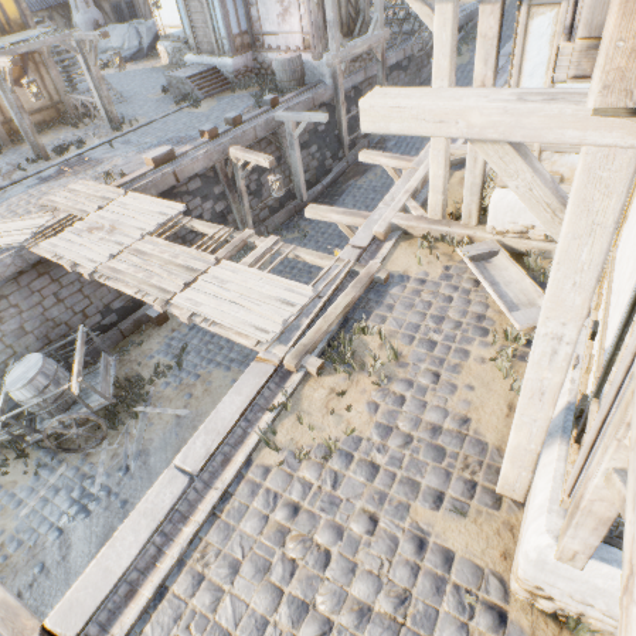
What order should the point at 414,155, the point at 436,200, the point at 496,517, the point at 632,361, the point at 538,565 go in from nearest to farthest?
the point at 632,361 → the point at 538,565 → the point at 496,517 → the point at 436,200 → the point at 414,155

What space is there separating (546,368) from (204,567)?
360cm

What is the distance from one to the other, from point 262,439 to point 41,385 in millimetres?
5990

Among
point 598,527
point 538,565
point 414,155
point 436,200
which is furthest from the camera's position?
point 414,155

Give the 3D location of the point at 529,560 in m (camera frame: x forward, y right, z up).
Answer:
(3.54, 1.57, -1.80)

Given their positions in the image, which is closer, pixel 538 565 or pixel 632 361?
pixel 632 361

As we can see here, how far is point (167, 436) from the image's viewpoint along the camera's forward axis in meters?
9.62

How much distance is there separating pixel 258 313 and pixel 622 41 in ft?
18.8

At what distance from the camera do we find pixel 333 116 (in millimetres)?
16342

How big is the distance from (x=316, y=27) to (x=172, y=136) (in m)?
6.08

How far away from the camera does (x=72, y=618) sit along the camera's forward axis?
13.6 feet

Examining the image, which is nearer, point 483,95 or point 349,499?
point 483,95

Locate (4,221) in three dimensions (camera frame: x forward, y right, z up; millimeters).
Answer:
(10534, -7571, 2341)

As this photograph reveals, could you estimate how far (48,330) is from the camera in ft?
35.1

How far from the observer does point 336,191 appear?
16.4 metres

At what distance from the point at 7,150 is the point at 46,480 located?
479 inches

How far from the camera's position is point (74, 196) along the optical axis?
1077cm

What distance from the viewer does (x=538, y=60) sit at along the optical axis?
5.78 metres

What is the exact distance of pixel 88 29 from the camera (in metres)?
24.9

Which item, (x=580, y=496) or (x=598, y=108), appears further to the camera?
(x=580, y=496)

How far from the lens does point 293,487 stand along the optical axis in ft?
16.2

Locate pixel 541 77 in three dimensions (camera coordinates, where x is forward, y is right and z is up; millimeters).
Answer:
(5896, 2907, 3155)

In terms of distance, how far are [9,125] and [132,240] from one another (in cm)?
1149
